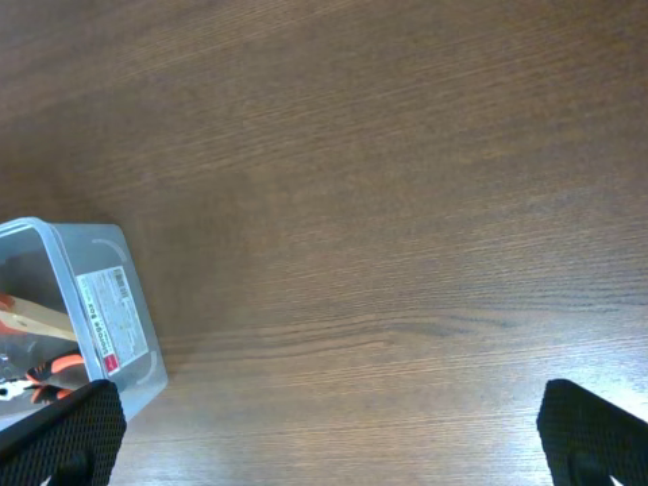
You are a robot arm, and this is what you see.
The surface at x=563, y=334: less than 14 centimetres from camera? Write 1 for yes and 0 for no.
0
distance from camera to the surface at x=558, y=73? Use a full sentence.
The camera is separated from the surface at x=558, y=73 by 32.0 centimetres.
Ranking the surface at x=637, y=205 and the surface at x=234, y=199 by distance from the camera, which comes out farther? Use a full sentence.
Ranking the surface at x=637, y=205 and the surface at x=234, y=199 by depth, the farther comes out as the surface at x=234, y=199.
